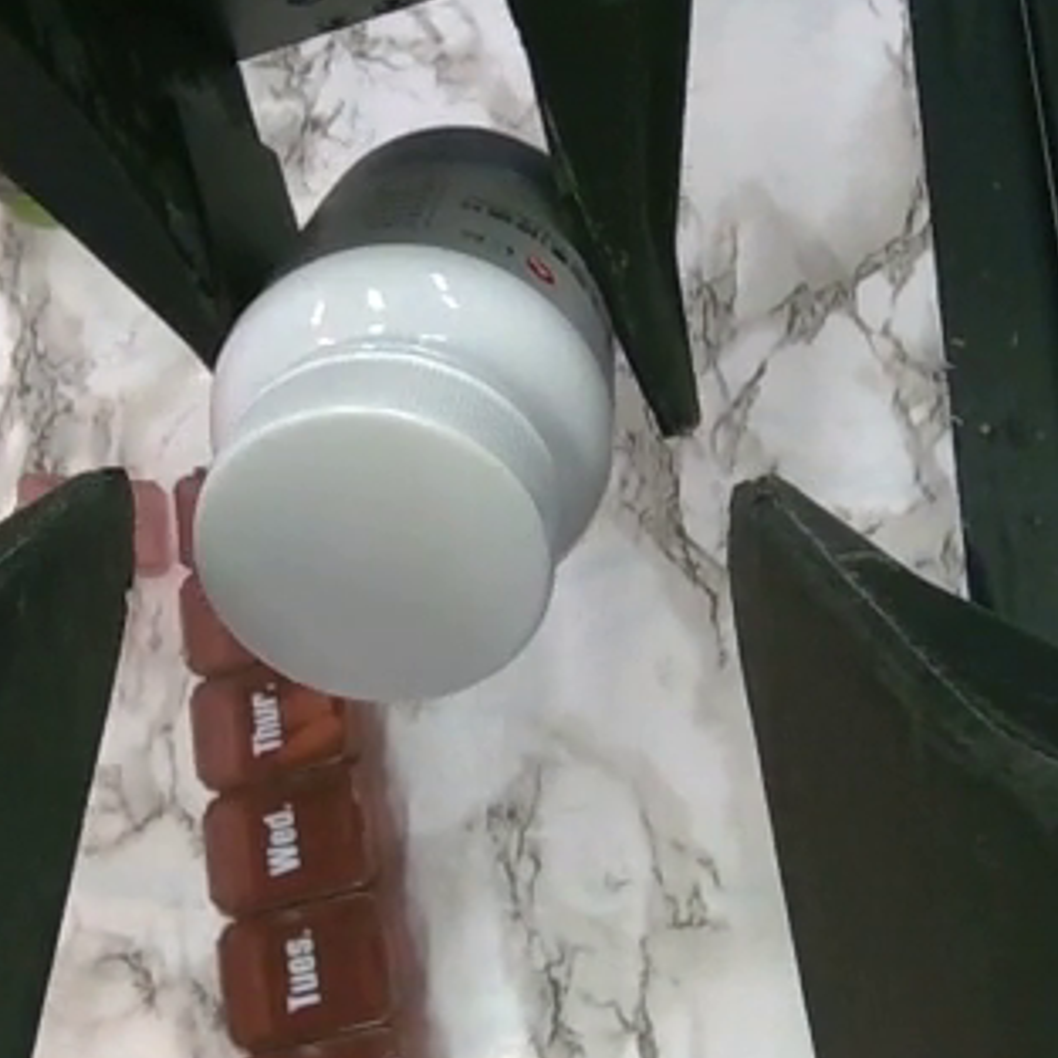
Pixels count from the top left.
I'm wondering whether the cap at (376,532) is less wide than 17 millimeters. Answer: no
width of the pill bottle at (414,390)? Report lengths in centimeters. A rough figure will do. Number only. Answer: 5
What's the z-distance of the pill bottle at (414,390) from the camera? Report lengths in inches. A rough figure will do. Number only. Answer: 5
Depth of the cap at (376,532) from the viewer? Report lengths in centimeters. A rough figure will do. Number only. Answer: 14
